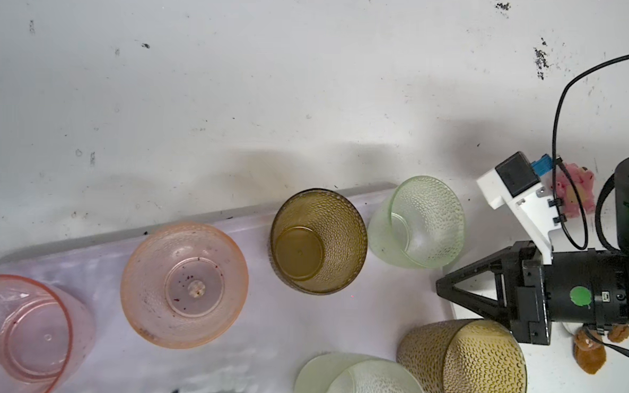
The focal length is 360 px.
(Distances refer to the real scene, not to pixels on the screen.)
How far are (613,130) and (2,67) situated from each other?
2.355 ft

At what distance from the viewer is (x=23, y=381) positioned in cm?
26.9

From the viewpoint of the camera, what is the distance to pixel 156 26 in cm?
36.2

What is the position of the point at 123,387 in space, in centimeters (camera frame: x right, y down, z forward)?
(-14.0, 13.4, 28.2)

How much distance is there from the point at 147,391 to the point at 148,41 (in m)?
0.283

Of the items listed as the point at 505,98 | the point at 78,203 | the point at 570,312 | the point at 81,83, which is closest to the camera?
the point at 570,312

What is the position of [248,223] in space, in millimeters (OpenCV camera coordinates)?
(-57, 23, 332)

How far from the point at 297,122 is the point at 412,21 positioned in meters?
0.206

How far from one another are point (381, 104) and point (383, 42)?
0.251 ft

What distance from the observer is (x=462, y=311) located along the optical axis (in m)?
0.363

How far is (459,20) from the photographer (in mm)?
465

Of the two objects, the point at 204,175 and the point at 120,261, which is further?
the point at 204,175

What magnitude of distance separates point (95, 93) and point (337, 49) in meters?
0.234

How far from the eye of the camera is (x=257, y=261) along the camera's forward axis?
0.326 metres

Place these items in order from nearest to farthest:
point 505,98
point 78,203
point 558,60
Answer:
point 78,203
point 505,98
point 558,60

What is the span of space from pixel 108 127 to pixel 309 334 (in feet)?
0.787

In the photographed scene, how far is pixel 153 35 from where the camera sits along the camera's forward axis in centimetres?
35.9

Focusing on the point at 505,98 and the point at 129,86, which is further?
the point at 505,98

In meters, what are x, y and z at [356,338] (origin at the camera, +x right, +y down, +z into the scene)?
(0.041, 0.125, 0.330)

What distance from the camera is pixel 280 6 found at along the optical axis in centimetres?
40.1

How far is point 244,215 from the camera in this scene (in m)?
0.336

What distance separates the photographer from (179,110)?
0.347m
